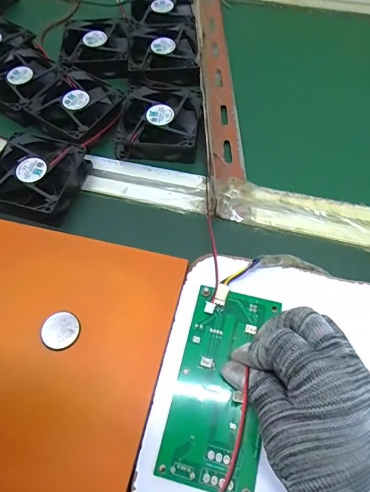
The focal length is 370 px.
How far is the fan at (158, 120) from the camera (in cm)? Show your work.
Edge pixels: (117, 127), (198, 127)
Real size ≈ 8.4 cm
Size in the image = 198 - 117 = 81 px
Distance = focal length · real size / size in the image = 370 · 8.4 / 81 = 38.4 cm
